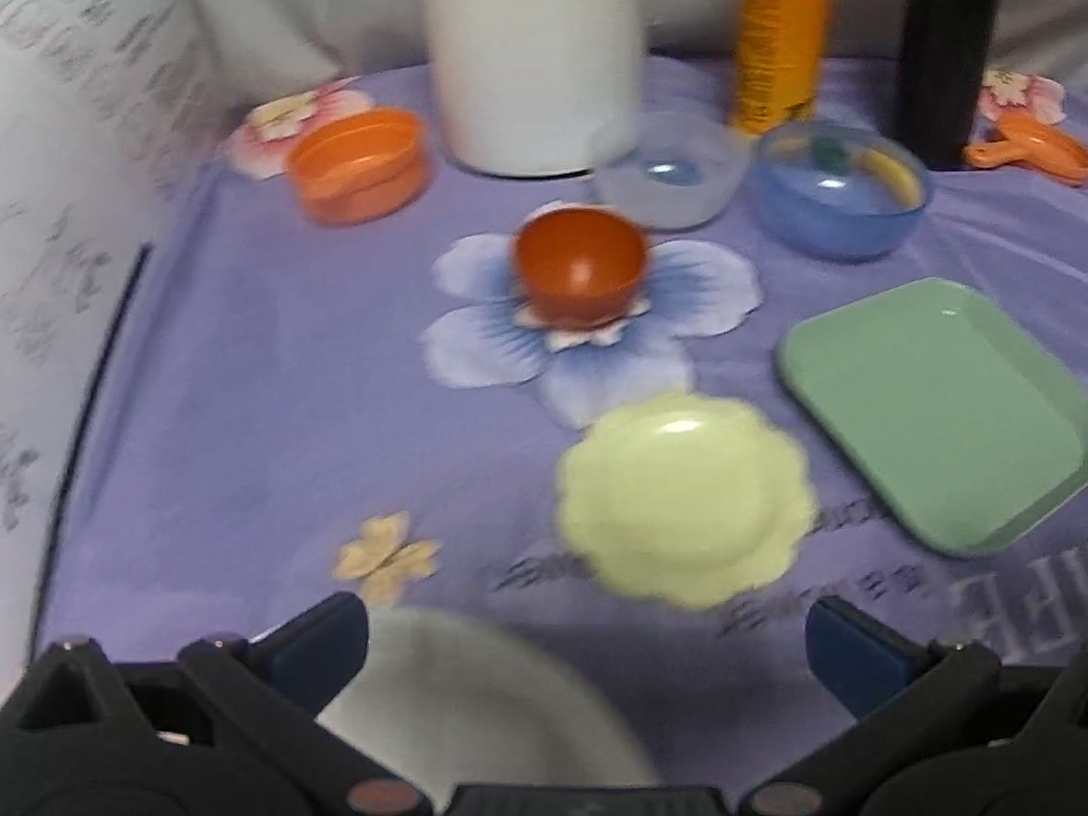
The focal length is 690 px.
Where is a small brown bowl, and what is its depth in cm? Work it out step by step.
Pixel: (579, 262)
Endpoints: (514, 268), (646, 268)
Span in pixels = 646 - 514 = 132 px
Actual span ≈ 6.3 cm
Distance from the camera = focal length × actual span / span in pixels = 690 × 6.3 / 132 = 32.9 cm
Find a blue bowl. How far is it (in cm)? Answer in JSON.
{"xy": [841, 188], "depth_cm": 39.8}
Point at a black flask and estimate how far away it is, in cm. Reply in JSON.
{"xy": [951, 8], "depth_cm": 33.6}
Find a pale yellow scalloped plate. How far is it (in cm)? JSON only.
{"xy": [684, 498], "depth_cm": 26.4}
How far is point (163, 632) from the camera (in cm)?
24.0
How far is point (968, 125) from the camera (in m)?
0.400
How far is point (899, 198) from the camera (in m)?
0.385
